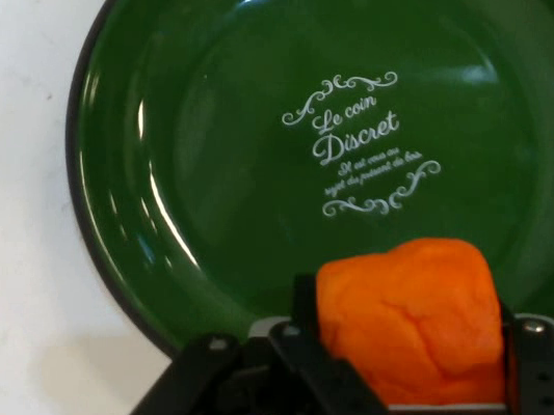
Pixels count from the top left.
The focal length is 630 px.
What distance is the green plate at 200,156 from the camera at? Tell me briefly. Roughly 26.5 cm.
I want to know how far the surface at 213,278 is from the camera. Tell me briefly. Approximately 25.4 cm.
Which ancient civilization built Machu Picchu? The Inca
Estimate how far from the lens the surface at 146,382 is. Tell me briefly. Roughly 25.3 cm.
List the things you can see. Green plate, orange lump, black gripper, white surface
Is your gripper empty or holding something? Holding something
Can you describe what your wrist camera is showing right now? My gripper is at the bottom of the view with a soft-looking, bright orange lump between its black fingers. Beyond it is a shiny green dish with a dark rim and white decorative lettering, resting on a pale surface.
